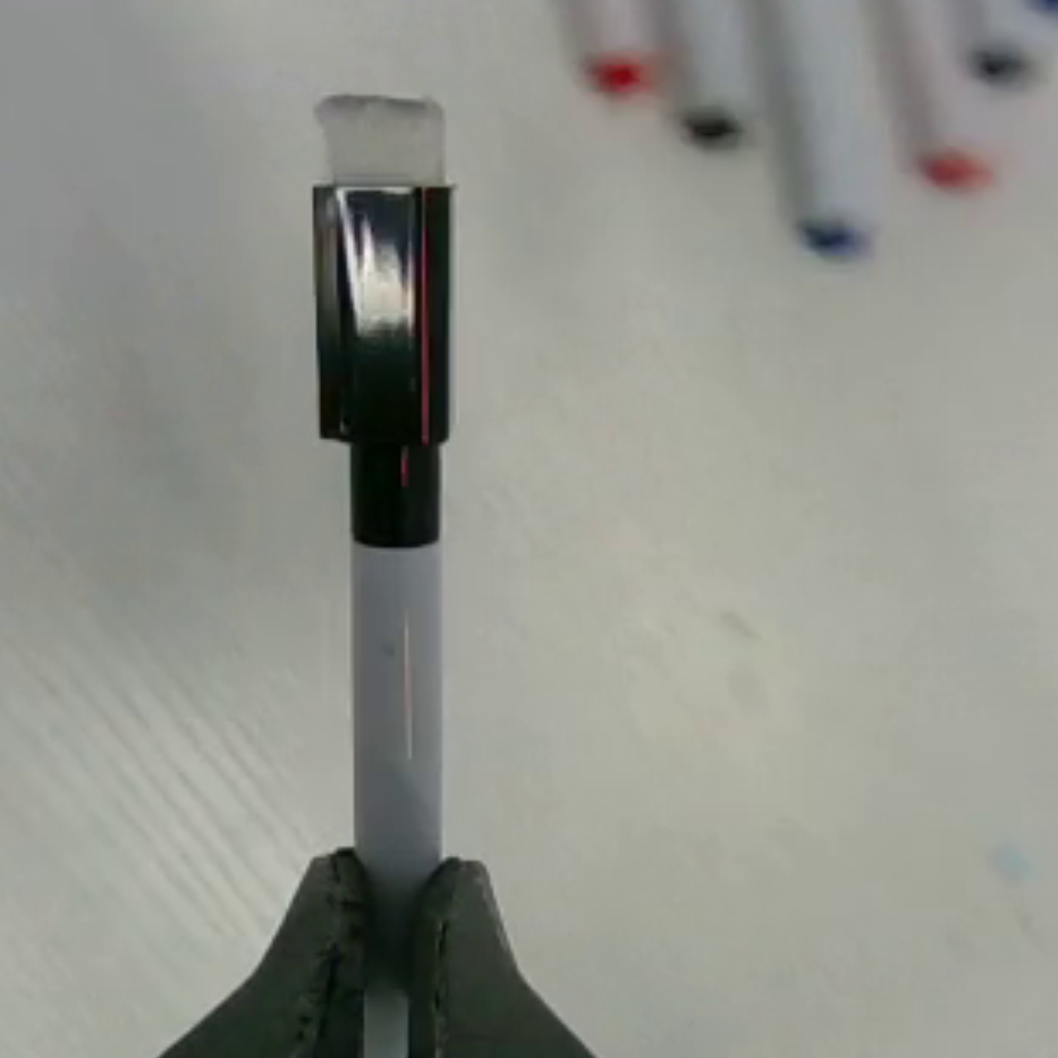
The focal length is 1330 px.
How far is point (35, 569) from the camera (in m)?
0.213
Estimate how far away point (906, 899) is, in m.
0.259
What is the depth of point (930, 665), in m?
0.244
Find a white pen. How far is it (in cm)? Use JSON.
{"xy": [804, 1], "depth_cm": 20.4}
